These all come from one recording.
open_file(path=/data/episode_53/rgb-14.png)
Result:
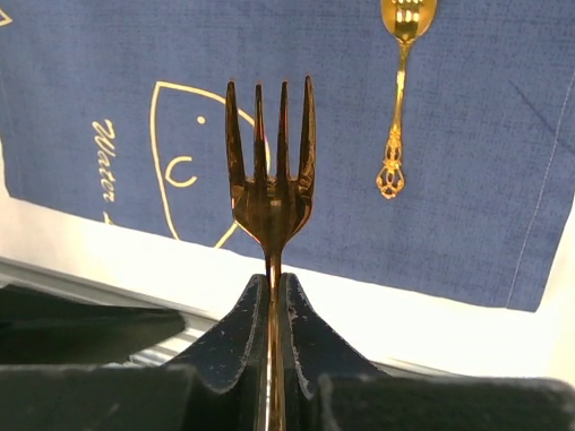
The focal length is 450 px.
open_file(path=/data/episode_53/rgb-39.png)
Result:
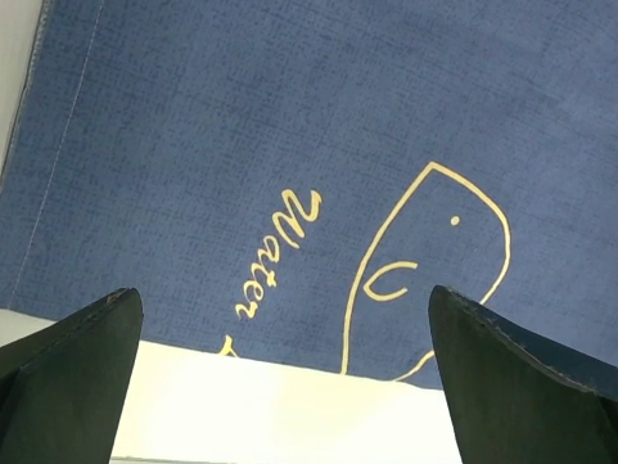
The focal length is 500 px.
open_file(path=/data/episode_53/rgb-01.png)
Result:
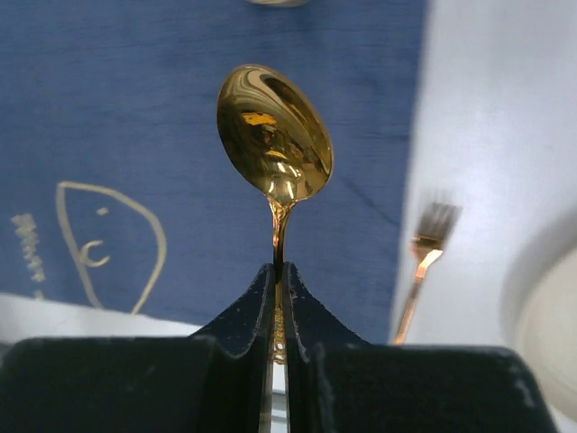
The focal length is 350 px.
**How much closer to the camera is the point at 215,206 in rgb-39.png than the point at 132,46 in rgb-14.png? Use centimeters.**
9.8 centimetres

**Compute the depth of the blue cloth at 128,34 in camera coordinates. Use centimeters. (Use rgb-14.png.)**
approx. 36.8 centimetres

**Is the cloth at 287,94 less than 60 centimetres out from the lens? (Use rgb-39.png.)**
yep

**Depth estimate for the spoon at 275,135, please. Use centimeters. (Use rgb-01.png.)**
approx. 12.1 centimetres

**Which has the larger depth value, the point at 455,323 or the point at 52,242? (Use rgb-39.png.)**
the point at 52,242

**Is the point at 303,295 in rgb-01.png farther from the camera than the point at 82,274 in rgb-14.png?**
nope

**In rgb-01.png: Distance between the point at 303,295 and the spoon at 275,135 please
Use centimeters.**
approx. 5.4 centimetres

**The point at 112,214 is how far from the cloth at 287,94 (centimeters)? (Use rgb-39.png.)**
approx. 11.1 centimetres

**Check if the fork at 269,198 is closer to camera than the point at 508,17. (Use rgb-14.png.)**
yep

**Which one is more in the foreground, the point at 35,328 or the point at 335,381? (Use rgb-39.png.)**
the point at 35,328

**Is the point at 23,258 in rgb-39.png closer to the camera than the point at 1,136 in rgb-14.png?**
yep

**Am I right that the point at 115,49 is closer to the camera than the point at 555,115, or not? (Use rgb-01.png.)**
nope

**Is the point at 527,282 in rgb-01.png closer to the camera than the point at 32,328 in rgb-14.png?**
nope

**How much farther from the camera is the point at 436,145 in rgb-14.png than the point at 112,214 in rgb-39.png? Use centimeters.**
5.9 centimetres

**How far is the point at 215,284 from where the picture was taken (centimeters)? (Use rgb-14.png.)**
approx. 44.4 centimetres

